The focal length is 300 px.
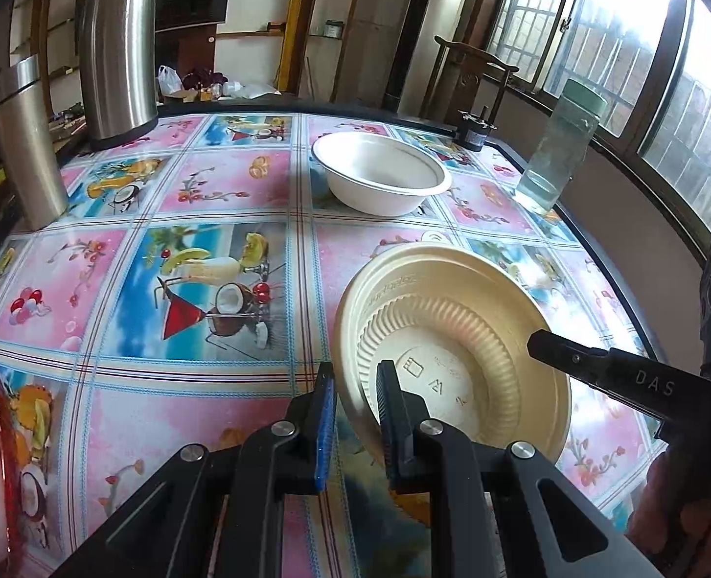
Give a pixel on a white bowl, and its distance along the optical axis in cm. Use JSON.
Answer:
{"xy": [382, 172], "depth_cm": 30.6}

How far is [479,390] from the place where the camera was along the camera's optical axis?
0.579ft

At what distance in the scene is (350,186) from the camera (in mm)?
235

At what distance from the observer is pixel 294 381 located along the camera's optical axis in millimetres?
161

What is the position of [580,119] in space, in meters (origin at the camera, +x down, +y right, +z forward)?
(-0.229, 0.303, 0.274)

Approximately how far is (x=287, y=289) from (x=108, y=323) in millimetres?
132

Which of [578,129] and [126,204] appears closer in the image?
[126,204]

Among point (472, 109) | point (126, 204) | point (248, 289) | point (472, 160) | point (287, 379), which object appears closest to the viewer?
point (287, 379)

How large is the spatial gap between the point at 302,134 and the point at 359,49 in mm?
1904

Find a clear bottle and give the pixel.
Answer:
(559, 152)

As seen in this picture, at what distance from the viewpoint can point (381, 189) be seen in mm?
221

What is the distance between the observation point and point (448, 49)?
1.234 metres

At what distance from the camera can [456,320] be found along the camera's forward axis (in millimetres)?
190

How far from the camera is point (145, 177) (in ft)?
0.853

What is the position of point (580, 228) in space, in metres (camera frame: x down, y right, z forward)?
(-0.099, 0.365, 0.384)

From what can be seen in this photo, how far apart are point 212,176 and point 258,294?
170 millimetres

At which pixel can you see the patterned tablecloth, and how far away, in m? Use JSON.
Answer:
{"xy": [198, 294], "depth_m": 0.183}

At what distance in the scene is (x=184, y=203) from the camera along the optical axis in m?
0.241

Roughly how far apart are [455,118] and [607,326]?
1.465 metres

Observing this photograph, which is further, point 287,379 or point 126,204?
point 126,204
